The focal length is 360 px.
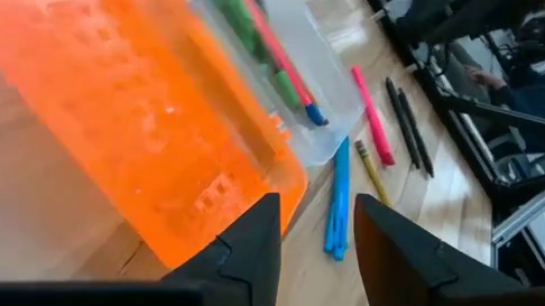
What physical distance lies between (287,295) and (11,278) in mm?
165

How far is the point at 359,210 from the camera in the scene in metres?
0.097

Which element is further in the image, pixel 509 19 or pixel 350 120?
pixel 350 120

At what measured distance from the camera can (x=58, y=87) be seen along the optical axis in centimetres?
19.0

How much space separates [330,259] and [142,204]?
17.5 centimetres

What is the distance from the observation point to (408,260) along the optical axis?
0.215ft

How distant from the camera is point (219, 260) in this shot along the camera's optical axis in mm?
66

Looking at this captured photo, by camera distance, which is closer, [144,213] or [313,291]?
[144,213]

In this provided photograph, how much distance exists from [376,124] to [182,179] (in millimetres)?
292

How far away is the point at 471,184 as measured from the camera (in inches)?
25.22

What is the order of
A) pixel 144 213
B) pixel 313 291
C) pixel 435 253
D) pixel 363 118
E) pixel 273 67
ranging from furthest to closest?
pixel 363 118 → pixel 273 67 → pixel 313 291 → pixel 144 213 → pixel 435 253

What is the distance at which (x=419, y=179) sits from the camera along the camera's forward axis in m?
0.493

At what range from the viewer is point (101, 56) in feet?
0.723

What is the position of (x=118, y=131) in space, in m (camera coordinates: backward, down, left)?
(-0.205, -0.012, 0.086)

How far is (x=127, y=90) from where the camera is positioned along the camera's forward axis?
0.224m

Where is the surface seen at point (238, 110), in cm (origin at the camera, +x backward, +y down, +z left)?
(-27.9, -3.3, 2.6)

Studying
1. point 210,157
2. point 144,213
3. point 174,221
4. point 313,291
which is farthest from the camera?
point 313,291

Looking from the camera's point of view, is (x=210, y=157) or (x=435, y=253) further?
(x=210, y=157)

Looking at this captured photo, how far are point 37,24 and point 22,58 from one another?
3.0 cm

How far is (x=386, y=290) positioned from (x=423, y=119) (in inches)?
22.31

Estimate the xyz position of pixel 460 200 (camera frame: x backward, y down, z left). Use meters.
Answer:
(-0.570, 0.076, -0.303)

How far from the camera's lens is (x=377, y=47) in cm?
56.8

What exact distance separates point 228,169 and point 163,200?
0.061 metres
